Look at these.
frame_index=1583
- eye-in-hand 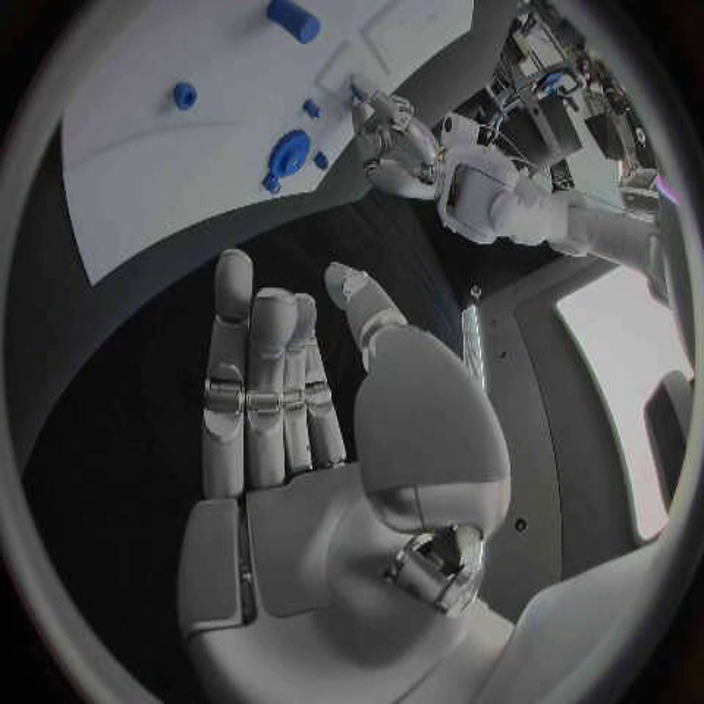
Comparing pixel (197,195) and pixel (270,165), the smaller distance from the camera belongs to pixel (197,195).
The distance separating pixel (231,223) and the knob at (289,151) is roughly 0.13 m.
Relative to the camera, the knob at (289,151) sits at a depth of 0.19 m.
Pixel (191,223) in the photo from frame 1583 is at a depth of 0.17 m.
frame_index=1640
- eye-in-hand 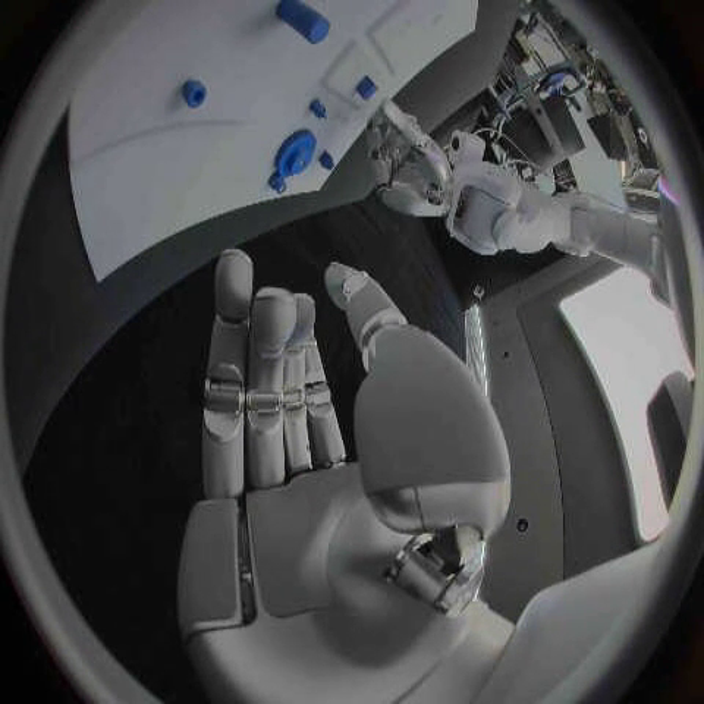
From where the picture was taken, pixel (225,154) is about 0.13 m away.
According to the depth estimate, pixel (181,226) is 0.15 m from the camera.
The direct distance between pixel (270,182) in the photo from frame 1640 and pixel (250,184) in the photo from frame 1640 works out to 0.03 m.
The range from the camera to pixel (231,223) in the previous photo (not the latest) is 0.25 m.
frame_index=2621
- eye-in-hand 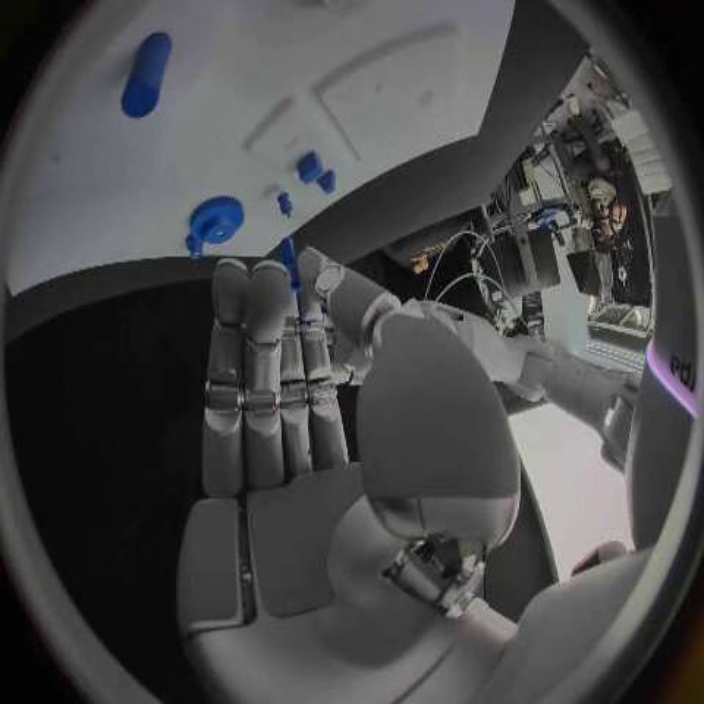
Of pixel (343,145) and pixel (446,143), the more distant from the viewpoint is pixel (446,143).
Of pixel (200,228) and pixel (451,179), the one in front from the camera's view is pixel (200,228).
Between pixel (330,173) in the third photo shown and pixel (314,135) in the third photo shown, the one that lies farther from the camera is pixel (330,173) in the third photo shown.
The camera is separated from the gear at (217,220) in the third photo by 0.16 m.
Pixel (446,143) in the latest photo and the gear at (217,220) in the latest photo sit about 0.28 m from each other.
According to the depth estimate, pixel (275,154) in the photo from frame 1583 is 0.18 m from the camera.
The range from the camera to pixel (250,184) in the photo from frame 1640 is 0.19 m.
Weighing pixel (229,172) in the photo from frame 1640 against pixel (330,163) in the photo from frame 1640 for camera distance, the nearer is pixel (229,172) in the photo from frame 1640.
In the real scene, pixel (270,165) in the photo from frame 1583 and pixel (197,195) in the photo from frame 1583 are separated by 0.09 m, point to point.
